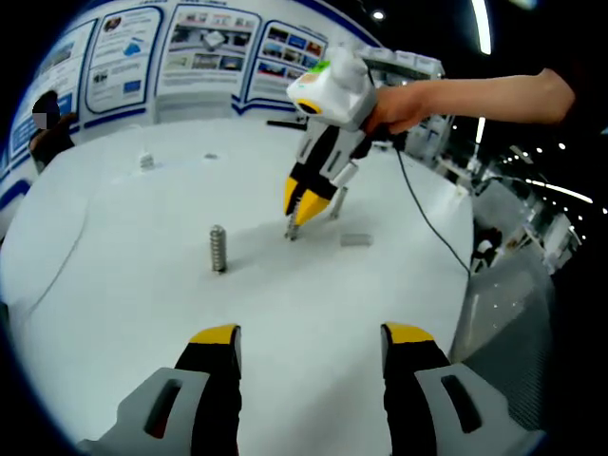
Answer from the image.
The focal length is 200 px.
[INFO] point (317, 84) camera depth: 14 cm
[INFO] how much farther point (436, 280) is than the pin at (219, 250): 10 cm
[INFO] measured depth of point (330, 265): 26 cm
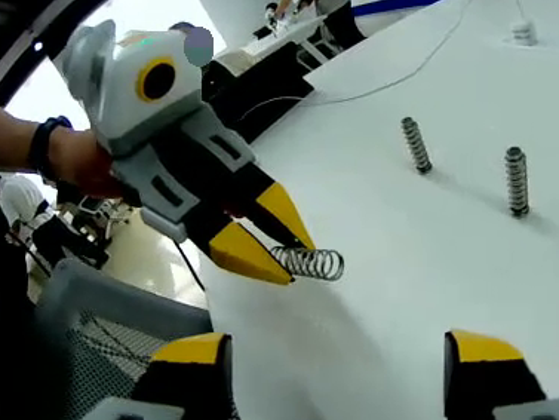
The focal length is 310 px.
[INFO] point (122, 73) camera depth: 14 cm
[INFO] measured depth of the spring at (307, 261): 17 cm
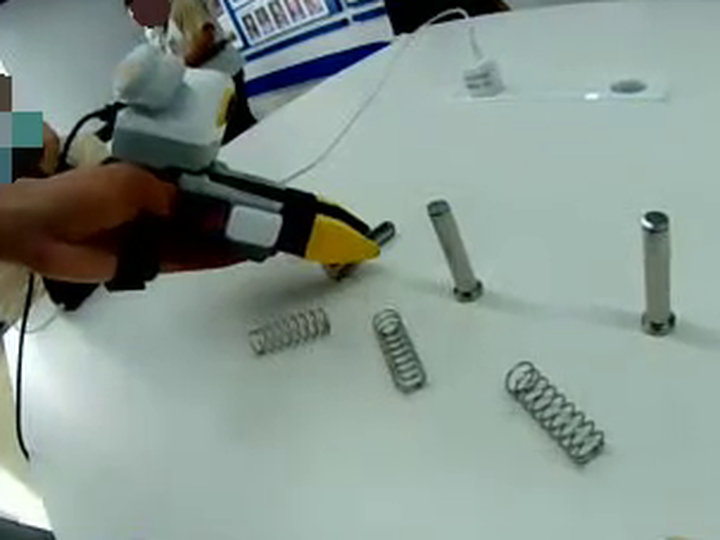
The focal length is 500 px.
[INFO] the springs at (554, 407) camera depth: 18 cm
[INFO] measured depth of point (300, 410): 25 cm
